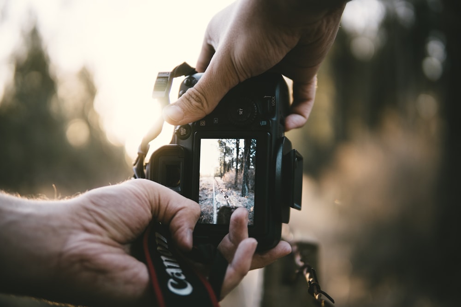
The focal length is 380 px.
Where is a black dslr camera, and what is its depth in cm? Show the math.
Pixel: (235, 161)
Opposite edges: (215, 245), (245, 81)
Apparent size = sqrt((245 - 215)^2 + (245 - 81)^2) = 167 px
Actual size ≈ 13.0 cm
Distance from the camera = focal length * actual size / apparent size = 380 * 13.0 / 167 = 29.6 cm
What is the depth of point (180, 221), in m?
0.26
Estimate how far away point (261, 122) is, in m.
0.30
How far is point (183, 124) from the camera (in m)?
0.30
